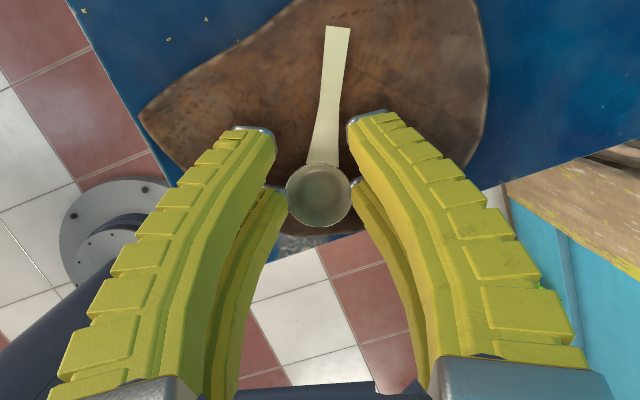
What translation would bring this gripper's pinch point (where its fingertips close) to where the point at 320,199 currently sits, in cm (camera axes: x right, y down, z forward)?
(0.2, 1.3, 1.6)

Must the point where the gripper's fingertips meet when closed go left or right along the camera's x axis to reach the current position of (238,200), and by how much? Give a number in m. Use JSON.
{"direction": "left", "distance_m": 0.025}

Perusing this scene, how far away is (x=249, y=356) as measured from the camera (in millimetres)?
1217

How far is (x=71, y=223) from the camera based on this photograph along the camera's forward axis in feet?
3.271

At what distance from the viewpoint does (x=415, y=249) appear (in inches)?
3.19

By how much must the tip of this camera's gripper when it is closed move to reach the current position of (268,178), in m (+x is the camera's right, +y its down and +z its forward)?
(-0.023, 0.003, 0.018)

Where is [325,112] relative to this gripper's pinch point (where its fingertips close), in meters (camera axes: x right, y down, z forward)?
(0.004, -0.024, -0.005)

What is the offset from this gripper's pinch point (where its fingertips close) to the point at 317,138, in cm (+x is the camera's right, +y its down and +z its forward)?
(0.1, -1.4, -0.2)

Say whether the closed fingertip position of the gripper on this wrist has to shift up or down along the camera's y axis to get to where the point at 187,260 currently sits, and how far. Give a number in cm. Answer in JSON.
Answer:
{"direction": "down", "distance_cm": 2.9}

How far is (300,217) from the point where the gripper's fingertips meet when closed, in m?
0.027

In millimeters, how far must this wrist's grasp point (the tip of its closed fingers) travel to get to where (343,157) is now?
20

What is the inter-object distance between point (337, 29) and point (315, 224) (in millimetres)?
86

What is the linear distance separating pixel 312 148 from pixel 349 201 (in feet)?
0.100

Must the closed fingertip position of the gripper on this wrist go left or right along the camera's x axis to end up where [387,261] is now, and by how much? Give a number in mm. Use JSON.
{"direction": "right", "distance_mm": 28}

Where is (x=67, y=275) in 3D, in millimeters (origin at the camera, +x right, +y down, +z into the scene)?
(-852, 255, 1115)

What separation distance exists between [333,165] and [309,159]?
0.011 meters

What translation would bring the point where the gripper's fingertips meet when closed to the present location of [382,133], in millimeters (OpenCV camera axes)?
(25, -11, -27)

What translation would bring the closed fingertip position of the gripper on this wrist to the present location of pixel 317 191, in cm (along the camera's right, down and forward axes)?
(0.1, 0.9, 1.5)

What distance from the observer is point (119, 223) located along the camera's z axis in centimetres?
93.3

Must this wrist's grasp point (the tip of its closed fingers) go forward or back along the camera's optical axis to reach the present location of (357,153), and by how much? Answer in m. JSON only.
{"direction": "back", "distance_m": 0.022}
